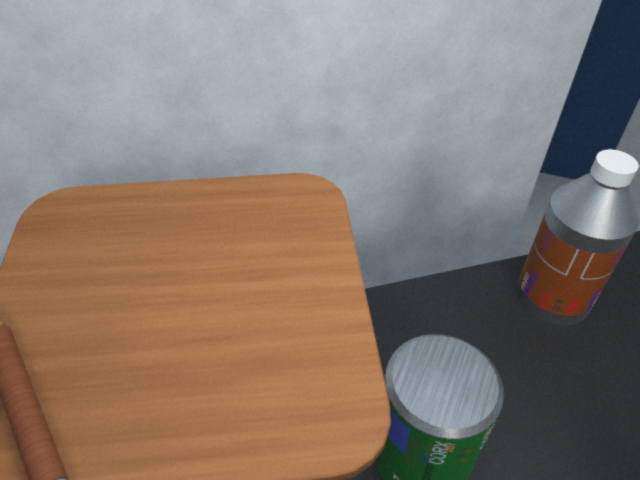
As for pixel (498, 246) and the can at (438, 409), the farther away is pixel (498, 246).
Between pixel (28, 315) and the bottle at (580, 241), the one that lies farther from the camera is the bottle at (580, 241).
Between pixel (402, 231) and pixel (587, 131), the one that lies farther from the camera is pixel (587, 131).
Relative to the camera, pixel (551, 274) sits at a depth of 48.9 centimetres.
